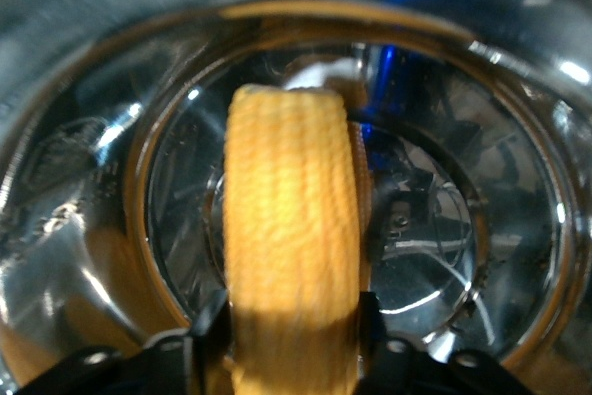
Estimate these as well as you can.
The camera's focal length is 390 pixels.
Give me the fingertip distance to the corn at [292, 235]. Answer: 1.9 inches in a straight line.
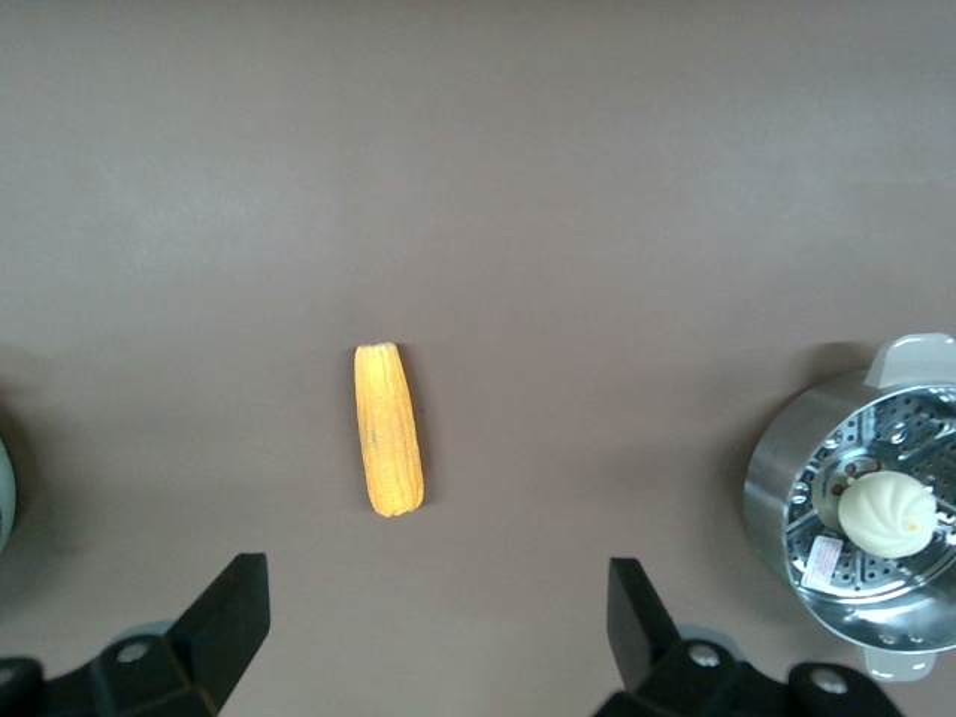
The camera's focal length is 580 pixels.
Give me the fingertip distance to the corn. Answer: 13.4 inches in a straight line.
